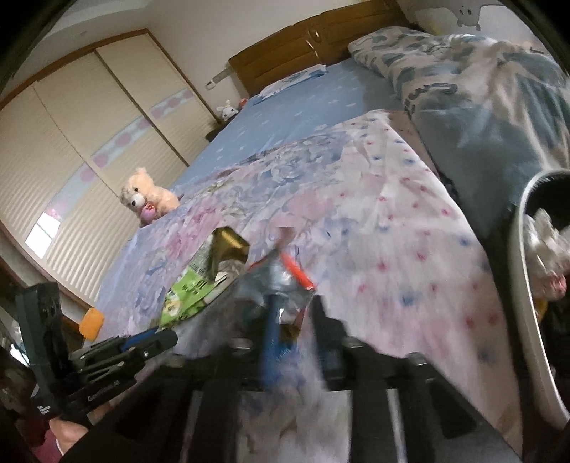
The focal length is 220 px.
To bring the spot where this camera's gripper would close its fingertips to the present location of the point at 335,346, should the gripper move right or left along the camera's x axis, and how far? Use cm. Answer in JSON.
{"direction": "right", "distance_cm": 1.8}

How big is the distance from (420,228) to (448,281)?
0.150 feet

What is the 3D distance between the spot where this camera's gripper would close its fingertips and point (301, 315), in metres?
0.010

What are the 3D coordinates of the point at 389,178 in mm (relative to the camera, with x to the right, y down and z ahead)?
(91, -61, 181)

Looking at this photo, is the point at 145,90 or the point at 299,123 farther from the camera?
the point at 145,90

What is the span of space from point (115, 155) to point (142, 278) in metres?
1.568

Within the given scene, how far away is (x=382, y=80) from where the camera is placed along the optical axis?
65.7 cm

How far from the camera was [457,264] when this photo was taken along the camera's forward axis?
105mm

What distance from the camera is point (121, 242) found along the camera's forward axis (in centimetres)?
122.5

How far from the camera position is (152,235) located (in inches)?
18.25

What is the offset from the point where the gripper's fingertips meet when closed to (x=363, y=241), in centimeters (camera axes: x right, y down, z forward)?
(5.3, -3.9, 2.6)

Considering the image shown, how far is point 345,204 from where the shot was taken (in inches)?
7.48

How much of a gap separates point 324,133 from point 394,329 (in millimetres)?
303

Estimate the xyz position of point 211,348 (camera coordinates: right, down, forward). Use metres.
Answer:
(-0.066, 0.088, 0.162)

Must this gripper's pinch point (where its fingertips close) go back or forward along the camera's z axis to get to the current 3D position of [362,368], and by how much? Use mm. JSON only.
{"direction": "back", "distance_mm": 60}

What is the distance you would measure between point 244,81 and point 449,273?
2.434m

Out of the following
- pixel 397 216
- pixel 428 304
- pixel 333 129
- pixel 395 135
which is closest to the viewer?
pixel 428 304

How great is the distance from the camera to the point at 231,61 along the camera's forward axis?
159.0 centimetres

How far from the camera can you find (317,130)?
21.89 inches

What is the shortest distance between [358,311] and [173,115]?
7.843 feet

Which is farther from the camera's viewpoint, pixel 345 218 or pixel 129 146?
pixel 129 146

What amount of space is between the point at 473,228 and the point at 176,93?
2633 mm

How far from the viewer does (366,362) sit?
7.2 cm

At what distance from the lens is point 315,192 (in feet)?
0.734

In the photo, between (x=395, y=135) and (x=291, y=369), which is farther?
(x=395, y=135)

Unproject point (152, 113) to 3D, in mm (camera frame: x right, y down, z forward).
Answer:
(-1287, -1219, 1476)

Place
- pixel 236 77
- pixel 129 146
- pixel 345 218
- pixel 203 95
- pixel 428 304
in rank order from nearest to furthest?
1. pixel 428 304
2. pixel 345 218
3. pixel 129 146
4. pixel 236 77
5. pixel 203 95
